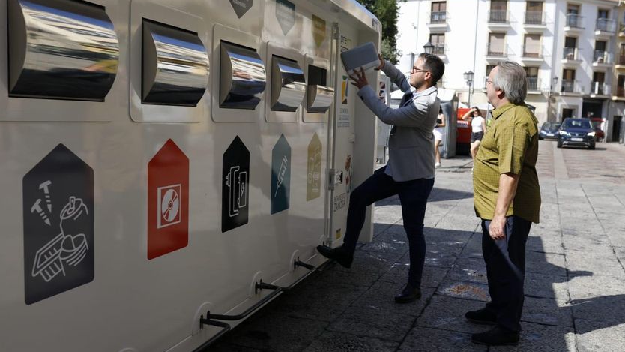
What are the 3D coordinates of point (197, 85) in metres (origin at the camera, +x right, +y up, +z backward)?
(-0.49, 0.39, -2.66)

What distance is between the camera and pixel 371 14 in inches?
216

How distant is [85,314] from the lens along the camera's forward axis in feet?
7.16

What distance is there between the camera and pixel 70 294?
6.90 ft

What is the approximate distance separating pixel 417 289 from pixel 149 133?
9.65 feet

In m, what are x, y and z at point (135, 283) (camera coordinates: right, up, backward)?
(-0.70, -0.42, -2.47)

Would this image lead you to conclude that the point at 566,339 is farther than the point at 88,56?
Yes

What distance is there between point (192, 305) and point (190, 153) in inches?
28.3

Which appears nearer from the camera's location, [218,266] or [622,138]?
[218,266]

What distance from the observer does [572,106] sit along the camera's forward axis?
55503mm

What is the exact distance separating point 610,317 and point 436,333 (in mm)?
1479

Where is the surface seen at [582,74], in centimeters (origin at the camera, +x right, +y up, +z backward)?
(2383, 892, -5533)

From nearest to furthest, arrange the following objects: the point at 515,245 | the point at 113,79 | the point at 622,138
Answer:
the point at 113,79, the point at 515,245, the point at 622,138

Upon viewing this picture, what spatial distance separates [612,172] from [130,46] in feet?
62.7

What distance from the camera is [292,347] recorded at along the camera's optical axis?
3.82 meters

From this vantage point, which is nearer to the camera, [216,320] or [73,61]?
[73,61]

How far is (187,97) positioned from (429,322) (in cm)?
257

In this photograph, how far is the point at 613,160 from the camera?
954 inches

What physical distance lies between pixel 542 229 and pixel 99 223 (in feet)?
23.4

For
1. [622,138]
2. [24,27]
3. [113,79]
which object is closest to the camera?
[24,27]

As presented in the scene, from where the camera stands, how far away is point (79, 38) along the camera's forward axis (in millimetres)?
1931

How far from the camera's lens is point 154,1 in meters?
2.45

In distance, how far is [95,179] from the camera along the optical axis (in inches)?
85.6
